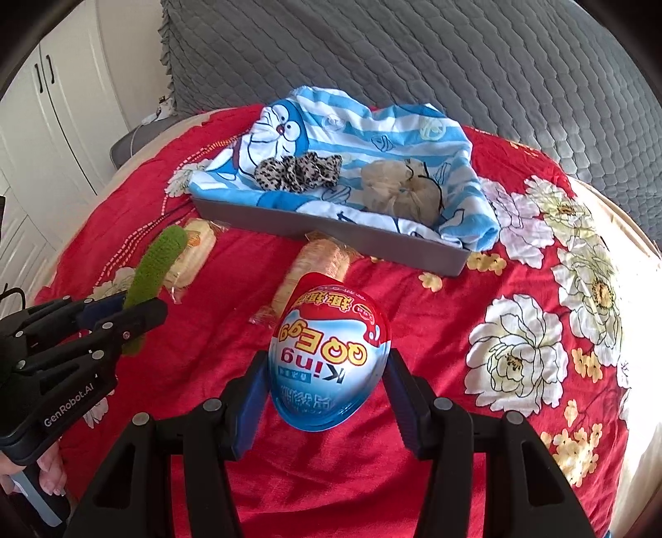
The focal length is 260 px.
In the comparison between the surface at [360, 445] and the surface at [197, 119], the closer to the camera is the surface at [360, 445].
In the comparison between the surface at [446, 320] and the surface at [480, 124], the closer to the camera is the surface at [446, 320].
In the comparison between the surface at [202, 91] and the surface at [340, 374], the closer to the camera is the surface at [340, 374].
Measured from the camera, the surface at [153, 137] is 64.5 cm away.
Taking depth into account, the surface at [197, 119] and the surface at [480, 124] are 73.0 cm apart.
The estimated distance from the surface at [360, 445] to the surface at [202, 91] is 89.8 cm.
